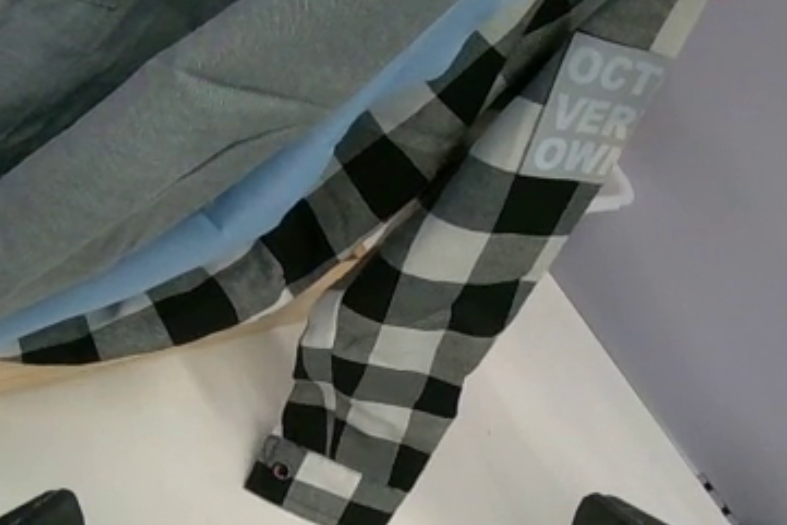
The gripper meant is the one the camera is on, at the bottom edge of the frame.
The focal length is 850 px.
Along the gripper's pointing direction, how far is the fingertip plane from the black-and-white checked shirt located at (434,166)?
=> 286 mm.
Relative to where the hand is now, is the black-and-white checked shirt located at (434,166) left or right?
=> Right.
